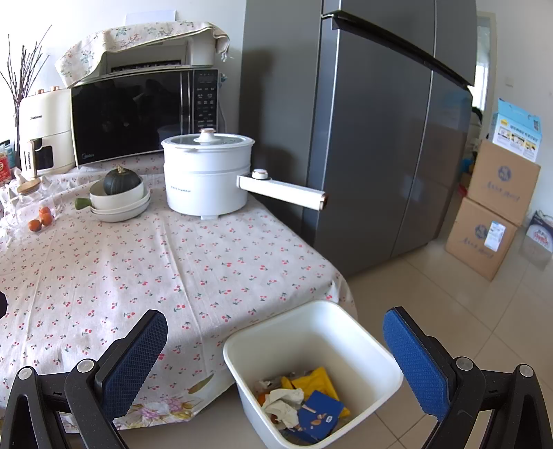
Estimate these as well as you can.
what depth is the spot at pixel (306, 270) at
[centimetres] That's 43.5 cm.
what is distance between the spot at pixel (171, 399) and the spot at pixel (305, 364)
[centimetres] 30.9 cm
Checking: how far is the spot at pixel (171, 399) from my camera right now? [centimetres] It's about 30.8 cm away.
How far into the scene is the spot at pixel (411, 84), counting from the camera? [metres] I'd estimate 0.591 m.
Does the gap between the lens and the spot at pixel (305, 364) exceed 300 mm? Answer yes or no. yes
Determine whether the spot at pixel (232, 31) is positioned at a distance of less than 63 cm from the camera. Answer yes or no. no
